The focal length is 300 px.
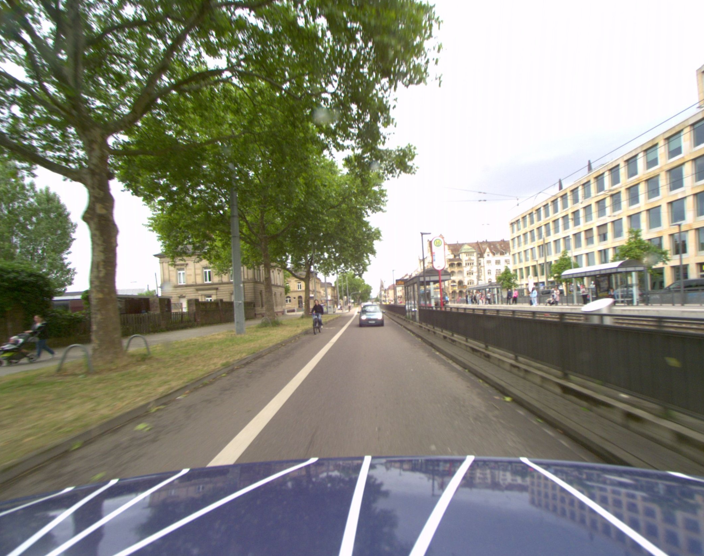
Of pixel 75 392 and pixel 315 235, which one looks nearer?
pixel 75 392

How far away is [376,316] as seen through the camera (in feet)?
67.0

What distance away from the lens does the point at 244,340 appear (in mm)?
14585

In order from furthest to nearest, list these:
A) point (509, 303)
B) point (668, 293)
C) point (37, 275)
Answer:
point (509, 303) → point (668, 293) → point (37, 275)

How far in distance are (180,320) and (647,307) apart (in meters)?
32.6

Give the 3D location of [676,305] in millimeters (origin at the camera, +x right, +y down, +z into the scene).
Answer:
(18749, 1590, 16435)

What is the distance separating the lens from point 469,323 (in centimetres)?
777

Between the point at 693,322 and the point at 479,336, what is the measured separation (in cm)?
1189

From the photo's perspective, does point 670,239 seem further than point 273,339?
Yes

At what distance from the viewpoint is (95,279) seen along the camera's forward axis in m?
8.01

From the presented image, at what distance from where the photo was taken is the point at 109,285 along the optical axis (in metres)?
8.24

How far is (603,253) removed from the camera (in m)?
44.7

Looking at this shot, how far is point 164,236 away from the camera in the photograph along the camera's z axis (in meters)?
20.9

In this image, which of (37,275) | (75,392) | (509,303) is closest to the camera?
(75,392)

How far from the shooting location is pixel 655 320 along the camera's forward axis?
13306 millimetres

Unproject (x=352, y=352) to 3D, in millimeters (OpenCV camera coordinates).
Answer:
(31, 2569, 10234)

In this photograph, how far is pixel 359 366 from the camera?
788cm

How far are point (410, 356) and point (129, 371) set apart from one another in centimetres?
745

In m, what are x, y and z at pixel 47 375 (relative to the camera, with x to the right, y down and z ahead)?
(-7.69, 2.51, 7.95)

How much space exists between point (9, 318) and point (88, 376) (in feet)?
35.9

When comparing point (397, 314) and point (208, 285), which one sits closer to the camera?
point (397, 314)

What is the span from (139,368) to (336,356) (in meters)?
5.31

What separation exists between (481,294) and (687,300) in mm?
23830
